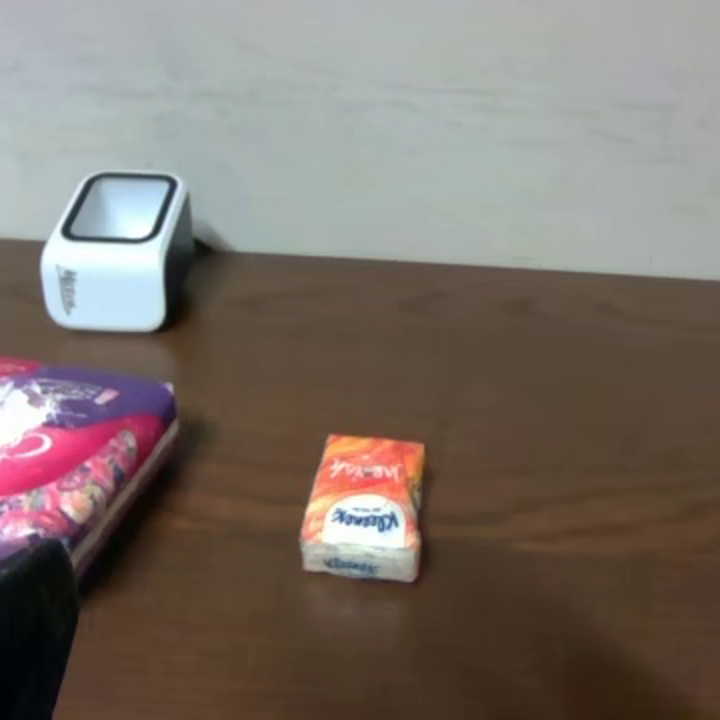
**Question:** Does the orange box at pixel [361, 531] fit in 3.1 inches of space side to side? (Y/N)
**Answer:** Y

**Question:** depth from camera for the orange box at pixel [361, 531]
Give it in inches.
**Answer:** 11.3

